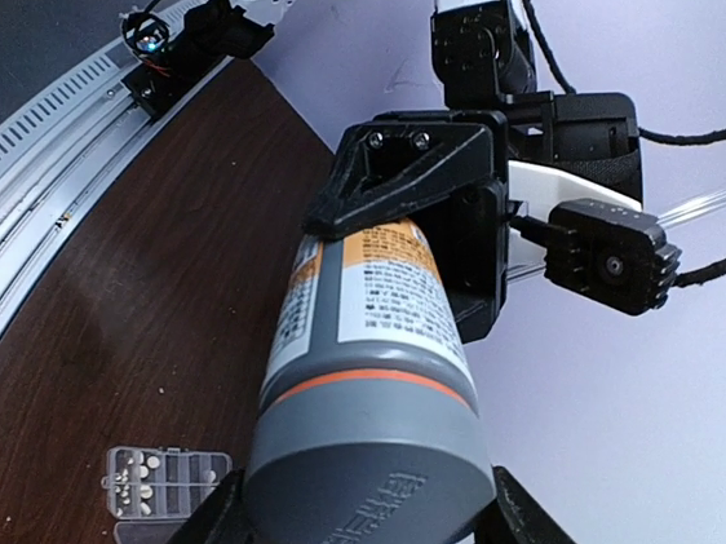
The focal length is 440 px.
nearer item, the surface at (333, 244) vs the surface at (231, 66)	surface at (333, 244)
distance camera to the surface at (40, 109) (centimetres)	34
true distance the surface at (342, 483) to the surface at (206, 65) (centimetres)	55
